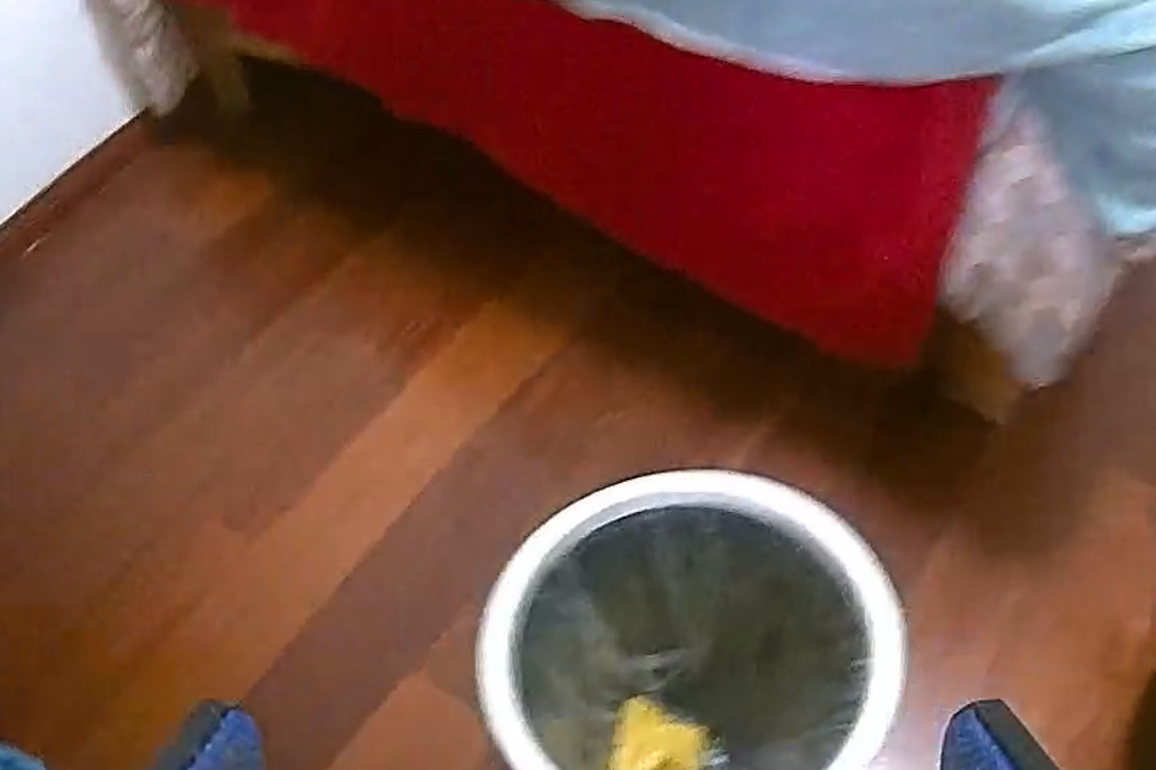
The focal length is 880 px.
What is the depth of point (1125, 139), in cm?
51.8
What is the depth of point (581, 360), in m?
1.007
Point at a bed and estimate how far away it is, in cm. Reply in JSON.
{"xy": [590, 86], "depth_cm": 82.6}
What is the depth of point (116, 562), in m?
0.901
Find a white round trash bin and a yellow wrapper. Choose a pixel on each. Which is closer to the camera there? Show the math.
White round trash bin: at (511, 630), depth ≈ 53.0 cm
Yellow wrapper: at (656, 746), depth ≈ 68.4 cm
Comparison: 53.0 < 68.4
Closer to the camera: white round trash bin
